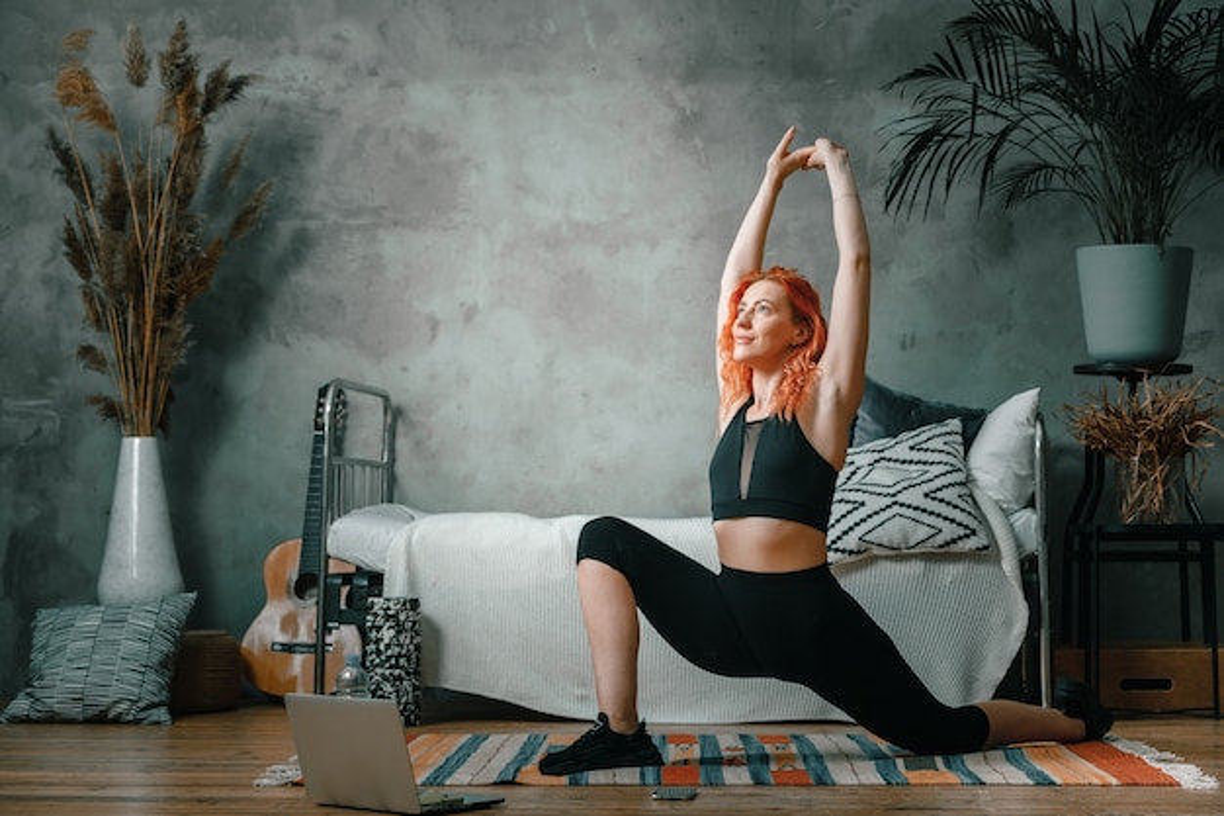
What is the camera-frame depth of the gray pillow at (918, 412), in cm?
435.5
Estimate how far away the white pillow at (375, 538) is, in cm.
405.5
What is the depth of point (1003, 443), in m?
4.047
